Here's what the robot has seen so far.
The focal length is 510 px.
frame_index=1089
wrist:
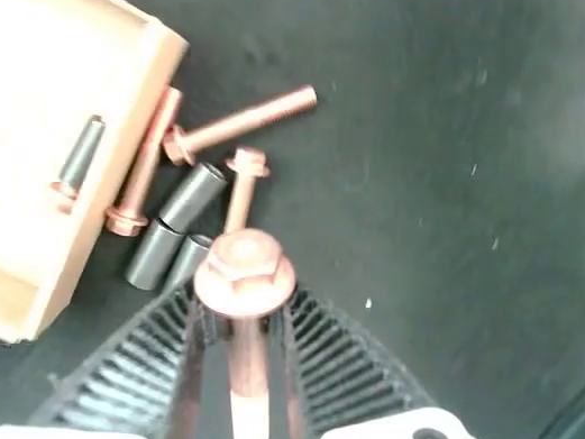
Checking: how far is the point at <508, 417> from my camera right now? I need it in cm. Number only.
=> 25.7
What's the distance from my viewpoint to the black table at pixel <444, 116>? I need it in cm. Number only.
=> 25.4
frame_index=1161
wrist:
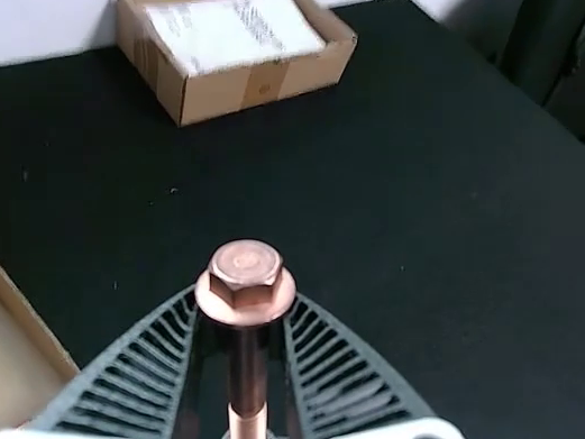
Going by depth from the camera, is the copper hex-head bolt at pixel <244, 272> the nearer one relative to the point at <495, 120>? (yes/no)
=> Yes
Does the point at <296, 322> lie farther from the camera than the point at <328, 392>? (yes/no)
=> Yes
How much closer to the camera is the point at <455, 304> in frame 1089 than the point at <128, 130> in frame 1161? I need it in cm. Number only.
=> 25.3
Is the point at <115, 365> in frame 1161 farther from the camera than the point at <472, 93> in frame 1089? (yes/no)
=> No
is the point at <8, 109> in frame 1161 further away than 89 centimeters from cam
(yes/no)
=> No
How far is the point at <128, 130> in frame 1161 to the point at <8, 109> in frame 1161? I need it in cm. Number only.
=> 11.6
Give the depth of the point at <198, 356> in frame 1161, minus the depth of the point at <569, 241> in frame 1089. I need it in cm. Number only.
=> -13.8
